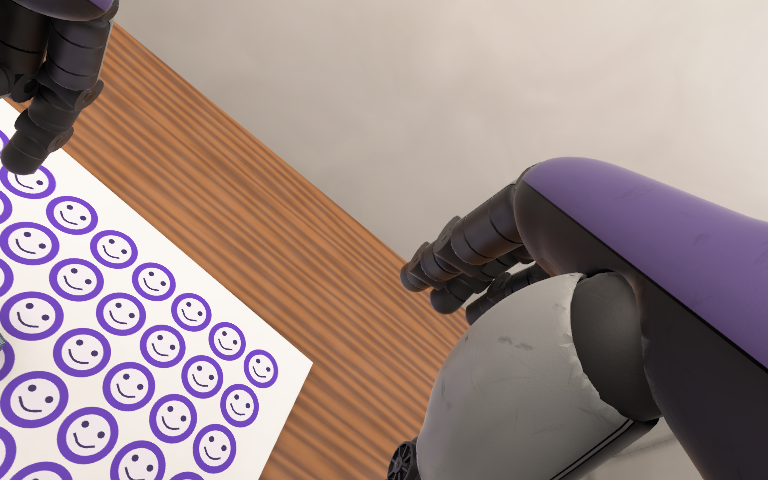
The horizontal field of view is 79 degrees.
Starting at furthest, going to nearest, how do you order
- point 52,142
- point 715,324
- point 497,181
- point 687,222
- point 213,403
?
1. point 497,181
2. point 213,403
3. point 52,142
4. point 687,222
5. point 715,324

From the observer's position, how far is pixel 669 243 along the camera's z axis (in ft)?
0.370

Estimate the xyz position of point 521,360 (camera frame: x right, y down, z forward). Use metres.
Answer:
(0.036, 0.032, 0.124)

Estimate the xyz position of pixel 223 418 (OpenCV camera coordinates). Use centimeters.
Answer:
(-19.1, 21.2, 55.8)

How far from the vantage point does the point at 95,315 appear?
1.683 feet

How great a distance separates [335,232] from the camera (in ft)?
2.977

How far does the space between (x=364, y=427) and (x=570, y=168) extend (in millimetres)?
606

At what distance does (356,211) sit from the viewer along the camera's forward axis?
5.858ft

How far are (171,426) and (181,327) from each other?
0.117 meters

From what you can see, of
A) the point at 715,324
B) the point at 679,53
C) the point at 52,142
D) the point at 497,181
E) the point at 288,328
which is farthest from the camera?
the point at 497,181

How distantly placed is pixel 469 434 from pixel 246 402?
0.518 m

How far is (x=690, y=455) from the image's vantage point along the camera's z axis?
0.096 metres

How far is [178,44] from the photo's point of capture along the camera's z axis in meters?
1.577

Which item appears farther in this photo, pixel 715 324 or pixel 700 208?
pixel 700 208

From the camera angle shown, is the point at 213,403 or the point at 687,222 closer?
the point at 687,222

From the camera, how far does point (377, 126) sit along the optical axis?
157.3cm

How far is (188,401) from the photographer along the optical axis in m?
0.539

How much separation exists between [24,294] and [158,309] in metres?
0.133

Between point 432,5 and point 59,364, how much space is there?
125.6 cm

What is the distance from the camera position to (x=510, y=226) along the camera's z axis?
22.5 centimetres

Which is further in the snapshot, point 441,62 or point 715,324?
point 441,62

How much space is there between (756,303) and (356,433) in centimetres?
65.7

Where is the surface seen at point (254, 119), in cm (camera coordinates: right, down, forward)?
(-46.0, -42.8, 166.8)
